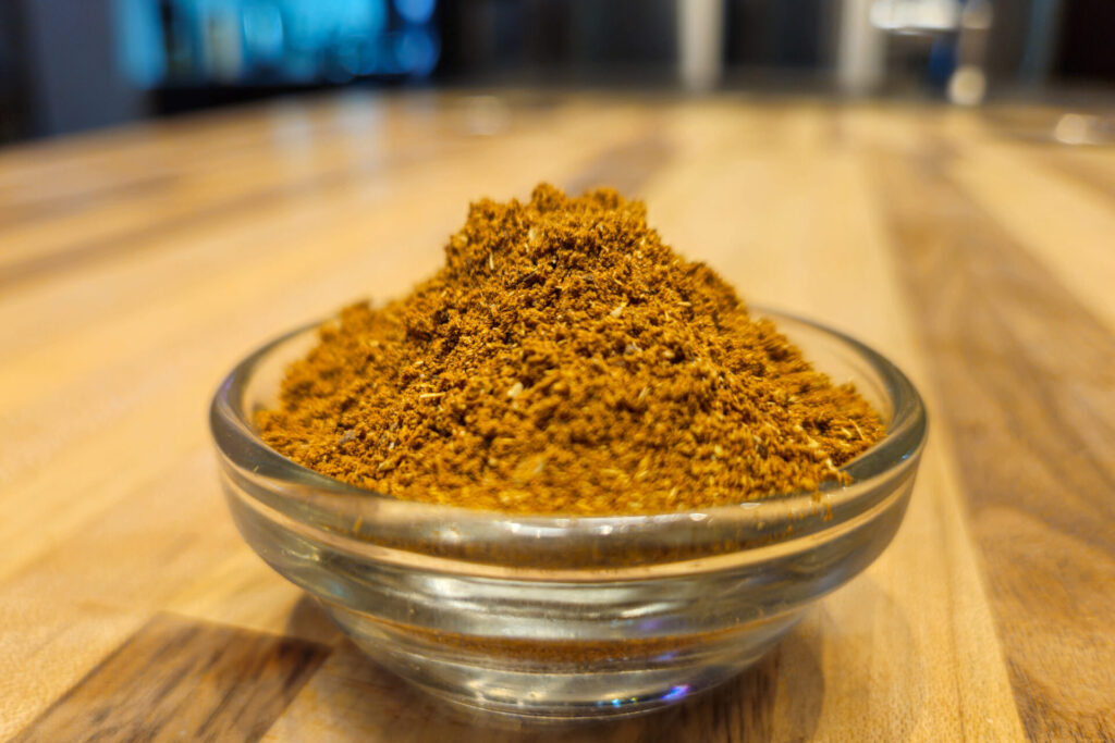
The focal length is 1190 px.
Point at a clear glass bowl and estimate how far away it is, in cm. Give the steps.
Pixel: (567, 568)
Opposite edges: (272, 562), (885, 546)
Size in the image = sqrt((885 - 272)^2 + (562 - 546)^2) = 613 px
Physical size: about 6.3 cm
Distance from the camera = focal length * physical size / size in the image = 1190 * 6.3 / 613 = 12.2 cm
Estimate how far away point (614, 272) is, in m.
0.149
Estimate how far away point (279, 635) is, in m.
0.157
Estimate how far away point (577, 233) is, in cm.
15.2
